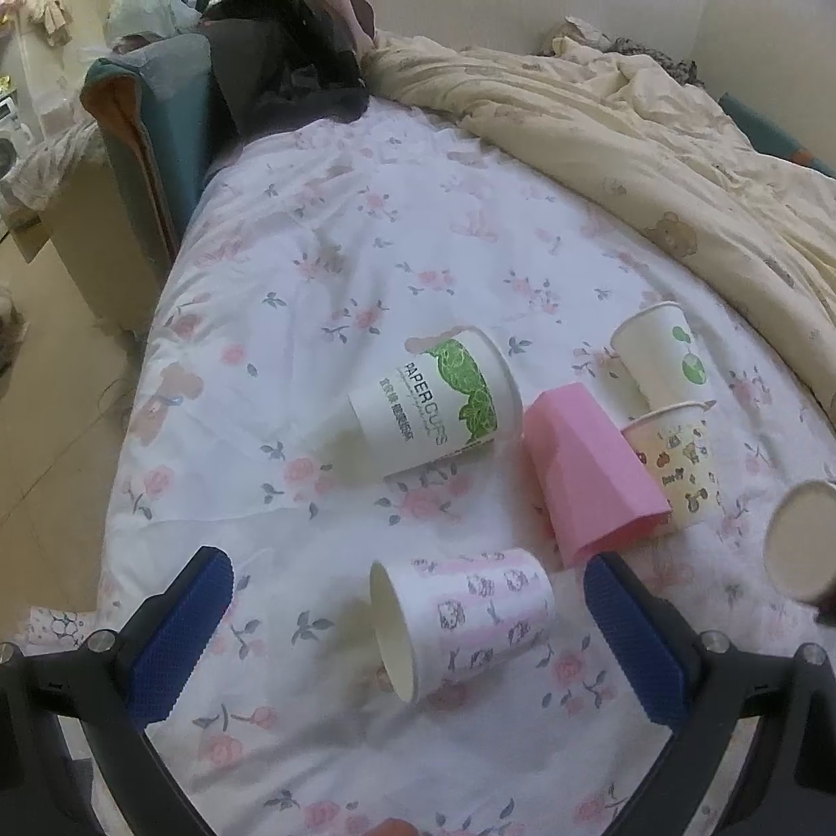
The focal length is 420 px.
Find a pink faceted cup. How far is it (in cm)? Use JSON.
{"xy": [587, 473], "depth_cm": 20.1}
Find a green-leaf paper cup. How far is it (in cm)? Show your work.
Pixel: (439, 412)
Endpoints: (362, 431), (511, 374)
Span in the image = √((511 − 362)² + (431 − 374)²) = 160 px
Physical span ≈ 8.2 cm
Depth = focal length × physical span ÷ span in the image = 420 × 8.2 ÷ 160 = 21.5 cm
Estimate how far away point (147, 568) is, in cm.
18.5
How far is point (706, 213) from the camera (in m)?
0.349
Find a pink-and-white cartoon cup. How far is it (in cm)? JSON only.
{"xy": [466, 622], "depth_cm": 15.1}
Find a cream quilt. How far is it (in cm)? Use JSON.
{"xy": [709, 169], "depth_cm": 48.8}
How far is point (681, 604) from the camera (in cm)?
21.1
